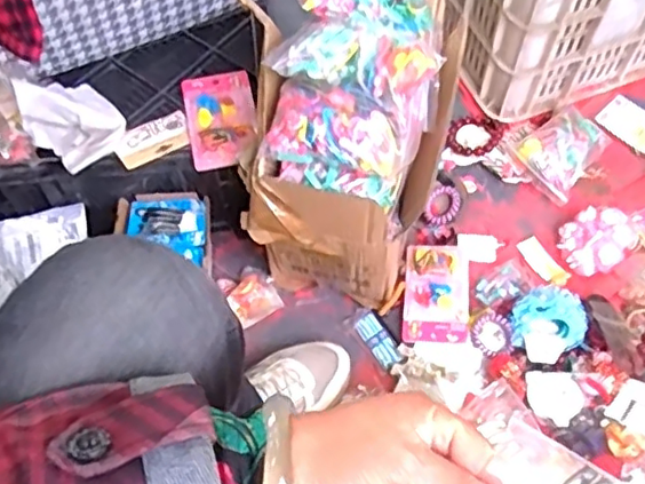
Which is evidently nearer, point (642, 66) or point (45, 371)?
point (45, 371)

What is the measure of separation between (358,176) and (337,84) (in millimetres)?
94

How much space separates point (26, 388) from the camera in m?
0.357

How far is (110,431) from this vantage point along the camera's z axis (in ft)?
1.020

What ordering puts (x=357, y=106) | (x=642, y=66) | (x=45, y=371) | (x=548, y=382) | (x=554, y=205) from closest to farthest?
(x=45, y=371) → (x=357, y=106) → (x=548, y=382) → (x=554, y=205) → (x=642, y=66)

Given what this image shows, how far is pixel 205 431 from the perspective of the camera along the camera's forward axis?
30.7 cm

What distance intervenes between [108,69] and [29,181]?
0.176m

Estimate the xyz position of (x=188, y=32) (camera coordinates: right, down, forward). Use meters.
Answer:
(-0.171, -0.266, 0.885)

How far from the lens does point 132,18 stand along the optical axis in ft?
2.673

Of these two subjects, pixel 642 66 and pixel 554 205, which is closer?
pixel 554 205

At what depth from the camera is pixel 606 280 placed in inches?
35.18

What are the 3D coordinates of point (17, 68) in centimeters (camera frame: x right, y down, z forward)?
(-35.1, -20.0, 80.7)

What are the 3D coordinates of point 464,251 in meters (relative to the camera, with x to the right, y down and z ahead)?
(0.190, 0.012, 0.920)

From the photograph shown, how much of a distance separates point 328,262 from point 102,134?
0.293m

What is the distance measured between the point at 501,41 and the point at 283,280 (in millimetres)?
444

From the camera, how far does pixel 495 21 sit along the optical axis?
0.964 m

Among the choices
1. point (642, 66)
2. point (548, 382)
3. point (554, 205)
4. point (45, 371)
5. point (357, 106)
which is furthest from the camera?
point (642, 66)

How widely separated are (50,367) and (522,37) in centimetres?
75.9

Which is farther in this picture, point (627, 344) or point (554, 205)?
point (554, 205)

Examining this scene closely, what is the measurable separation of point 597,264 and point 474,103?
317mm

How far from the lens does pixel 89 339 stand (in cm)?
36.3

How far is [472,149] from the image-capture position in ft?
3.284

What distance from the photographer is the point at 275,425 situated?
325 millimetres
